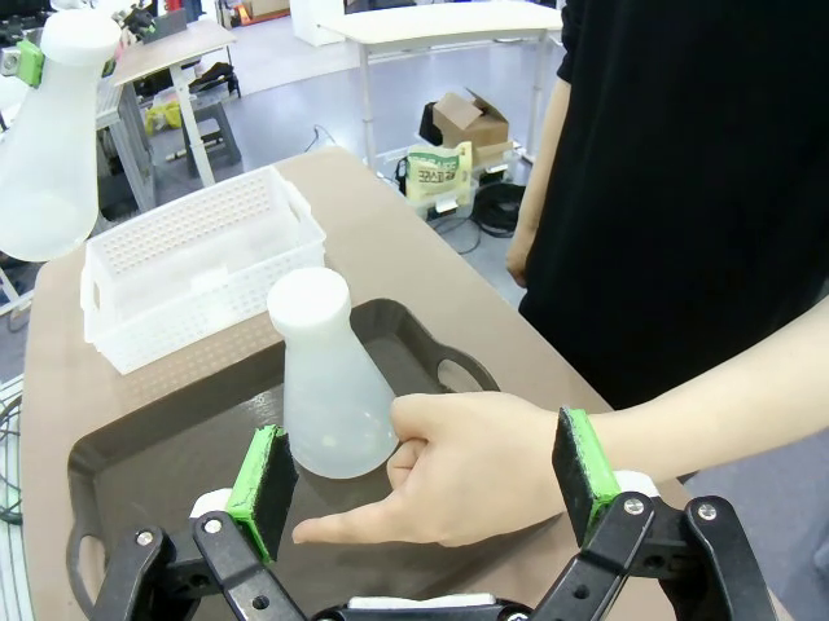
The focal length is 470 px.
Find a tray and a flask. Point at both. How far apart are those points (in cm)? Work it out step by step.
Tray: at (139, 471), depth ≈ 37.7 cm
Flask: at (338, 393), depth ≈ 31.8 cm
Offset across the image ≈ 22.9 cm
Depth offset = 37.7 - 31.8 = 5.9 cm
Straight-line distance = sqrt(offset across the image^2 + depth offset^2) = sqrt(22.9^2 + 5.9^2) = 23.6 cm
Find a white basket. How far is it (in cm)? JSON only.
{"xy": [191, 268], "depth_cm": 57.8}
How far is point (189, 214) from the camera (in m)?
0.578
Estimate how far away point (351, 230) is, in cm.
61.3
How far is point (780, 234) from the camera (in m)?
0.269
